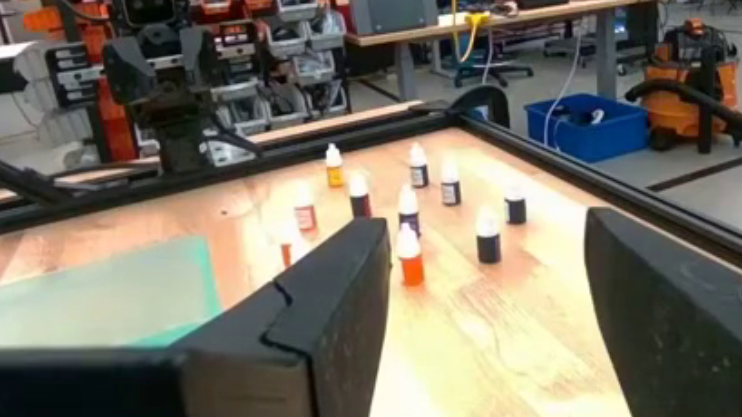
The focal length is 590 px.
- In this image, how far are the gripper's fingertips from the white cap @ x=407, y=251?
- 350 millimeters
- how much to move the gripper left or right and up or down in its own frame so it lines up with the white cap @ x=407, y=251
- 31 millimeters left and 189 millimeters down
